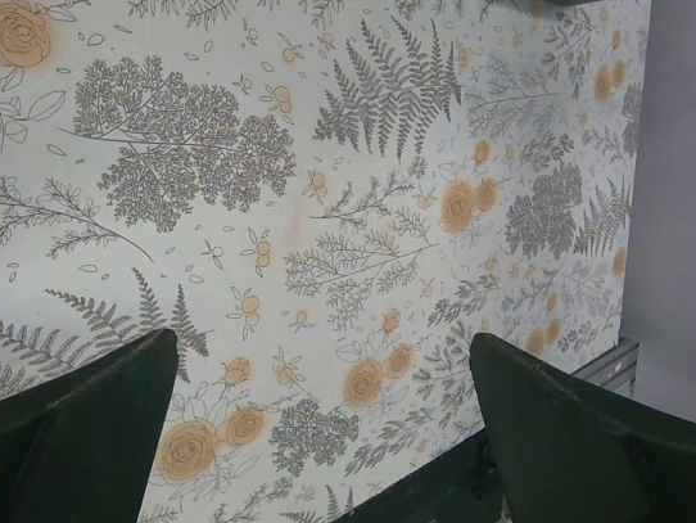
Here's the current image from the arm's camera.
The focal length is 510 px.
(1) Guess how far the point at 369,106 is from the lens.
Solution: Roughly 361 mm.
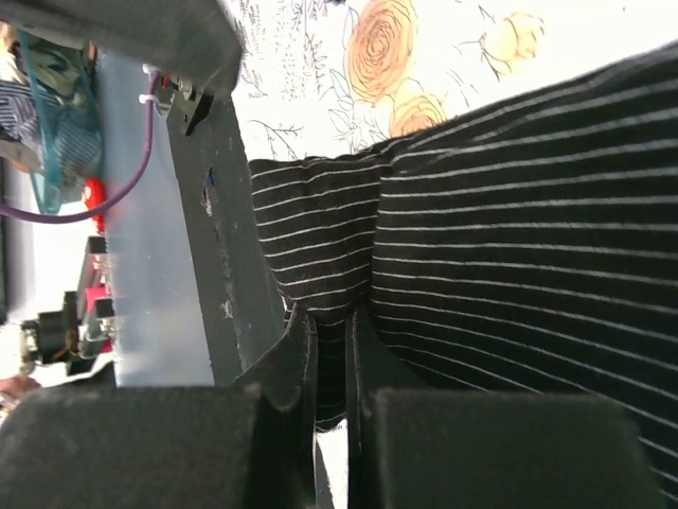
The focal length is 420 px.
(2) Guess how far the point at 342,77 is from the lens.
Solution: Roughly 176 mm.
